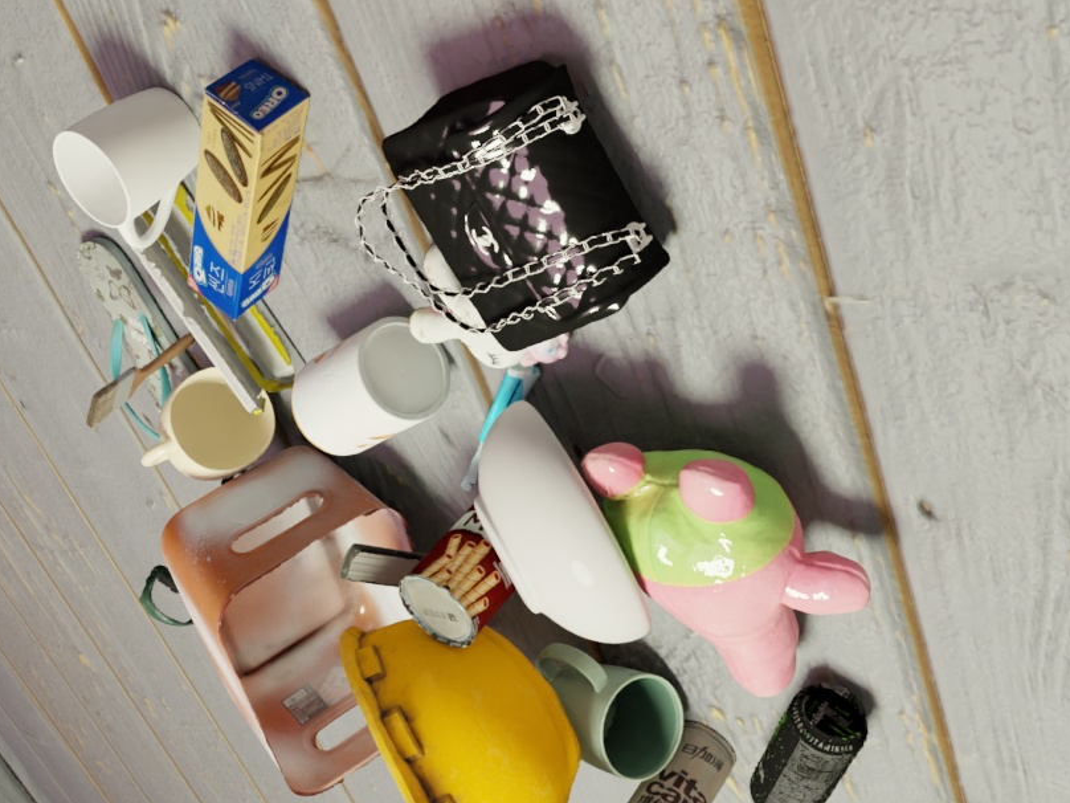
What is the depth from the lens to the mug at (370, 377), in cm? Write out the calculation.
Edges: (299, 431), (441, 345)
Physical size across the line of sight ≈ 12.5 cm
Size in the image = √((441 - 299)² + (431 - 345)²) = 166 px
Focal length ≈ 1220 px
Distance from the camera = focal length × physical size / size in the image = 1220 × 12.5 / 166 = 91.9 cm
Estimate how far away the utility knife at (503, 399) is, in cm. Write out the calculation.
Edges: (533, 365), (461, 488)
Physical size across the line of sight ≈ 10.6 cm
Size in the image = √((533 - 461)² + (488 - 365)²) = 143 px
Distance from the camera = focal length × physical size / size in the image = 1220 × 10.6 / 143 = 90.4 cm
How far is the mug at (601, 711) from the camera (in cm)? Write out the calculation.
Edges: (535, 665), (684, 716)
Physical size across the line of sight ≈ 12.7 cm
Size in the image = √((684 - 535)² + (716 - 665)²) = 157 px
Distance from the camera = focal length × physical size / size in the image = 1220 × 12.7 / 157 = 98.7 cm
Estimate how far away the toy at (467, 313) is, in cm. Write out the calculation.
Edges: (422, 261), (565, 356)
Physical size across the line of sight ≈ 11.5 cm
Size in the image = √((565 - 422)² + (356 - 261)²) = 172 px
Distance from the camera = focal length × physical size / size in the image = 1220 × 11.5 / 172 = 81.6 cm
